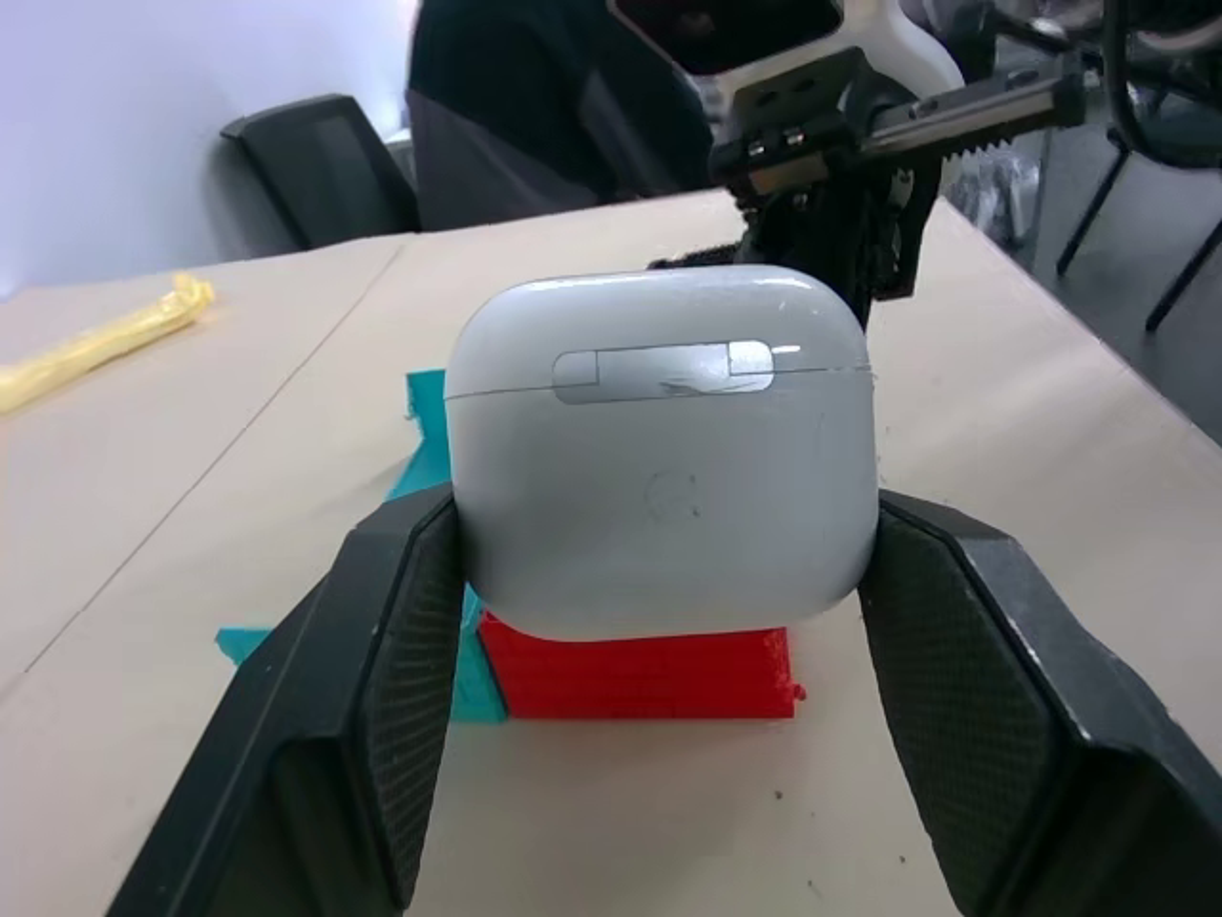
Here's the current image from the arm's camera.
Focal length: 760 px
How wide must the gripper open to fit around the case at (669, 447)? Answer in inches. about 2.0in
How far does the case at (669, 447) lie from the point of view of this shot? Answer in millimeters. about 86mm
